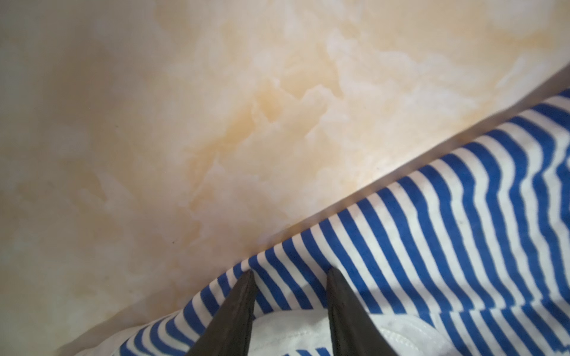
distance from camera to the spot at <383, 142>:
0.084 metres
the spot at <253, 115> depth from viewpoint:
0.083 metres
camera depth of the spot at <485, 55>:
0.076 metres
